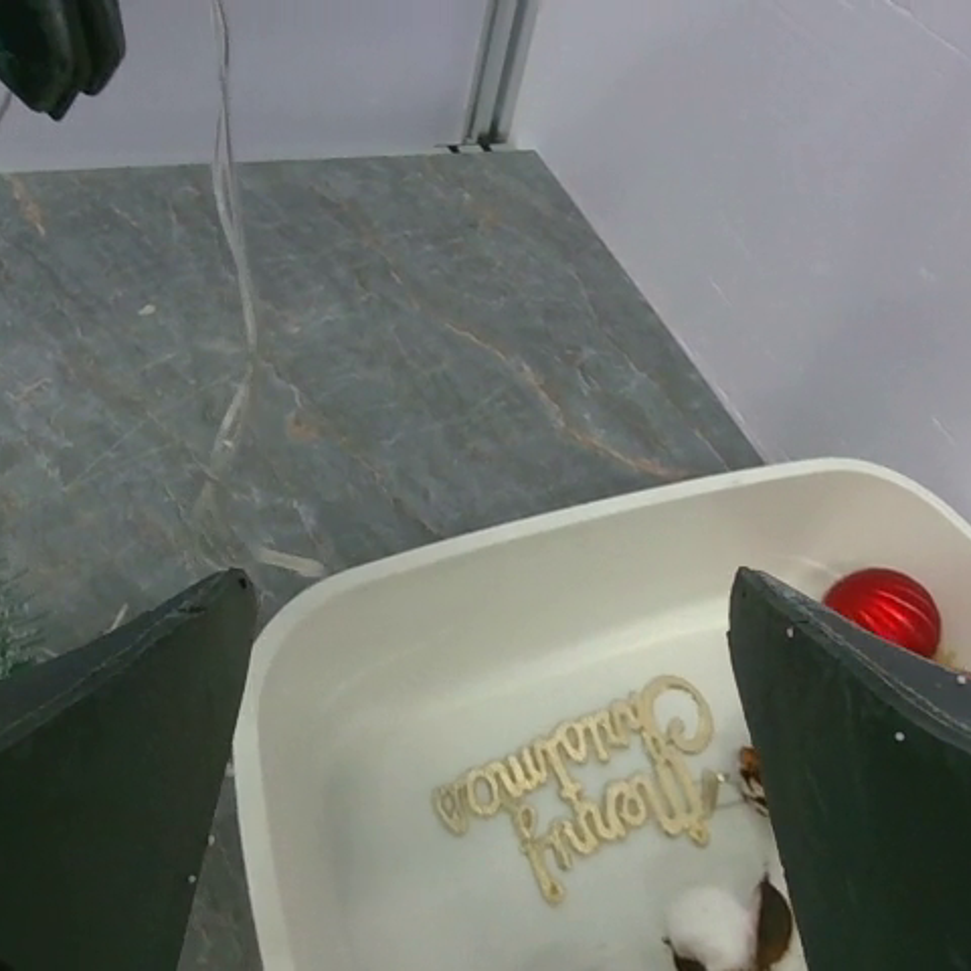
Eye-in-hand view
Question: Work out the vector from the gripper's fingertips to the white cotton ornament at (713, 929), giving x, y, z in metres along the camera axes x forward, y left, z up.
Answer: (0.173, -0.081, -0.147)

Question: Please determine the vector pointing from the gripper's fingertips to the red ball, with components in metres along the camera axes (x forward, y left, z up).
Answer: (0.265, -0.183, -0.035)

